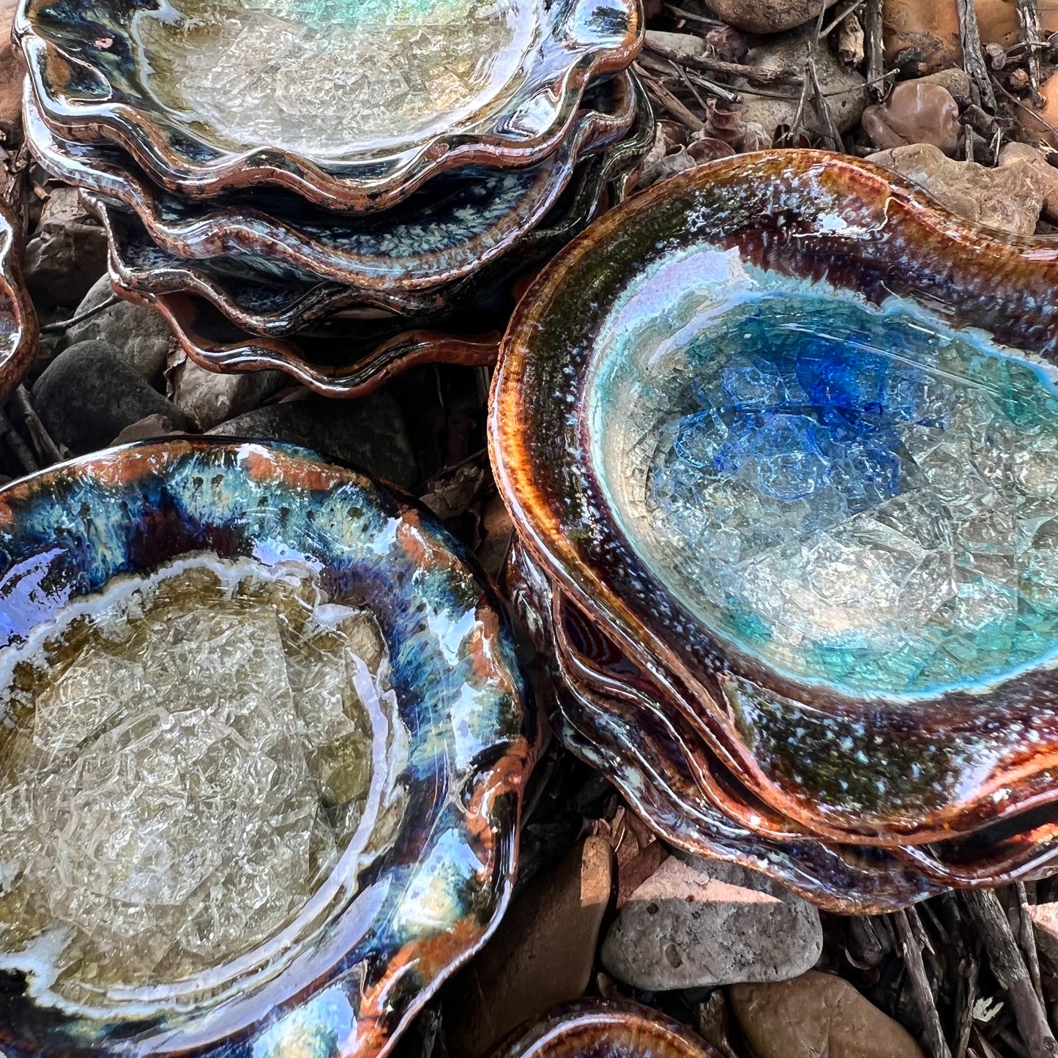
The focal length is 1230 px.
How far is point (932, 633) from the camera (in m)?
0.22
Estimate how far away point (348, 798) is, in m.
0.23
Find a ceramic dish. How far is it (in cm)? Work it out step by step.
Pixel: (359, 242)
Endpoints: (54, 175), (625, 149)
Span in the image = sqrt((625 - 54)^2 + (175 - 149)^2) = 572 px
Real span ≈ 10.4 cm
Distance = focal length * real span / span in the image = 1230 * 10.4 / 572 = 22.4 cm
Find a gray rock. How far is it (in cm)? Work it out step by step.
Pixel: (710, 930)
Endpoints: (606, 934), (820, 926)
Span in the image = sqrt((820 - 606)^2 + (934 - 926)^2) = 214 px
Real span ≈ 4.4 cm
Distance = focal length * real span / span in the image = 1230 * 4.4 / 214 = 25.3 cm
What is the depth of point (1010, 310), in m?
0.23
